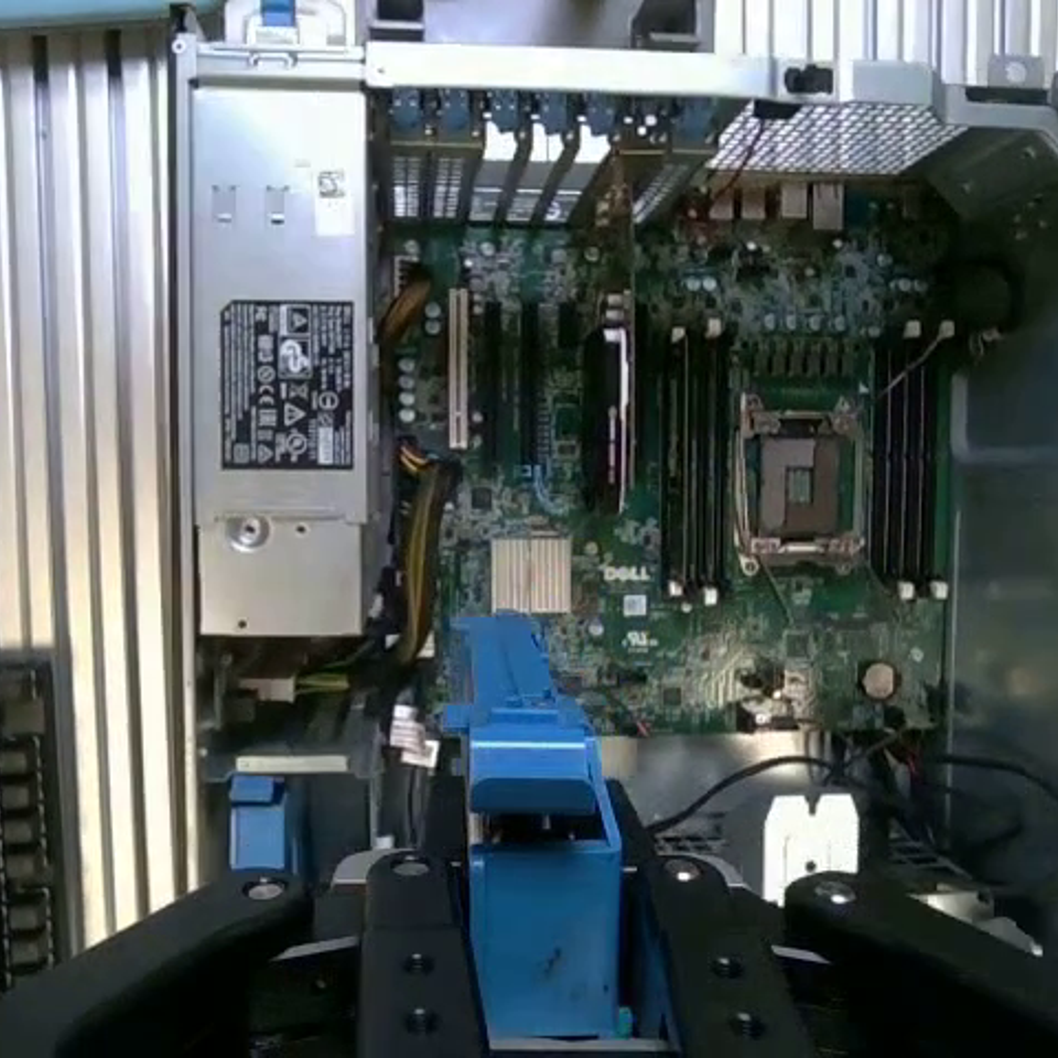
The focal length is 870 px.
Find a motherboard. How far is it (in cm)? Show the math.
Pixel: (688, 413)
Edges: (666, 223), (666, 732)
Size in the image = 732 - 223 = 509 px
Physical size ≈ 29.0 cm
Distance = focal length * physical size / size in the image = 870 * 29.0 / 509 = 49.6 cm
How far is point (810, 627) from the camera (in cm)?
50.4
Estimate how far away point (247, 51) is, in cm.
32.1
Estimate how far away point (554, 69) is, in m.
0.328
